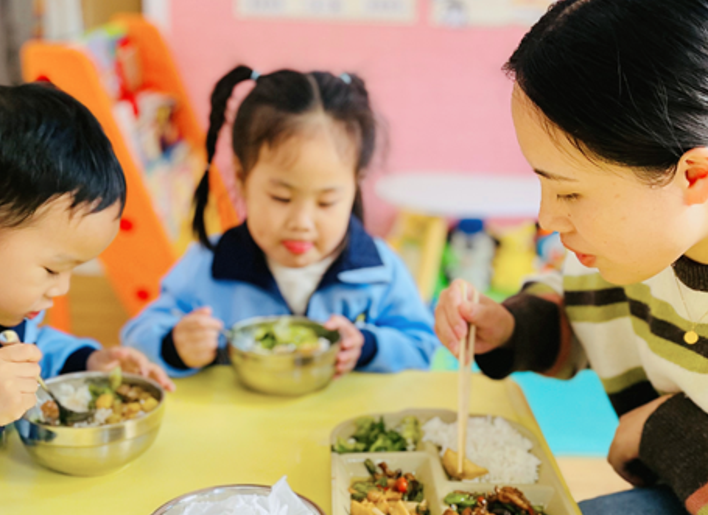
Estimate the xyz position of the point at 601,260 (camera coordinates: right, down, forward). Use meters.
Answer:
(0.29, 0.00, 1.04)

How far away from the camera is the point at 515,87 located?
3.40 ft

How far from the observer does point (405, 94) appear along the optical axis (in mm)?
4026

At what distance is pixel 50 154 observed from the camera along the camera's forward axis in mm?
1138

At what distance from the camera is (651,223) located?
98 cm

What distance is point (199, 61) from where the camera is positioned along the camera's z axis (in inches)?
157

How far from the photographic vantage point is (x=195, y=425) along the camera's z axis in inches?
48.3

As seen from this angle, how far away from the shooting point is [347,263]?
171cm

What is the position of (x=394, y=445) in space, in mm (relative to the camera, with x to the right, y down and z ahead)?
(53, 245, 1159)

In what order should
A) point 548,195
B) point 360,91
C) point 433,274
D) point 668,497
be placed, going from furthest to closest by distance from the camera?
point 433,274 → point 360,91 → point 668,497 → point 548,195

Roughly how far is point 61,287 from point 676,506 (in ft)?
2.94

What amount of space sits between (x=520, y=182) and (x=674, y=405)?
9.11 ft

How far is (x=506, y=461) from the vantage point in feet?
3.62

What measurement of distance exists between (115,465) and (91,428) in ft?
0.22

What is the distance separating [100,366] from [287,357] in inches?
12.1

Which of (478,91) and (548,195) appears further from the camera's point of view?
(478,91)

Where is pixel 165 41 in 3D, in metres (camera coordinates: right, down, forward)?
(-0.78, -0.90, 3.85)

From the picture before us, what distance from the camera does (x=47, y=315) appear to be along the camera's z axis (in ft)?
9.80

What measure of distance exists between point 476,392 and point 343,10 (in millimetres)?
2868

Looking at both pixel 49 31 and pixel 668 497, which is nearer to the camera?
pixel 668 497

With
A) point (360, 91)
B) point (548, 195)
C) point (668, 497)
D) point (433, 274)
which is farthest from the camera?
point (433, 274)

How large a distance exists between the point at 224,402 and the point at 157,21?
3.00 metres
